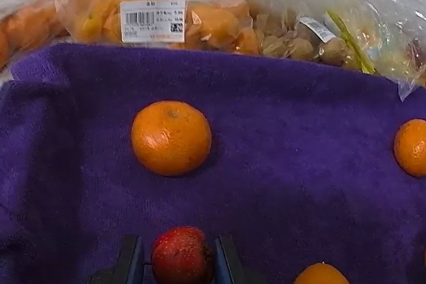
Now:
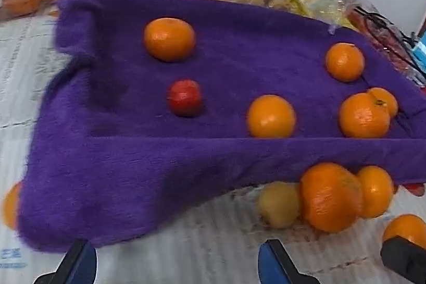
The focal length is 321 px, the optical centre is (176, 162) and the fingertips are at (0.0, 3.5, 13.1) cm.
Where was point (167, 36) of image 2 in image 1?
[165, 139]
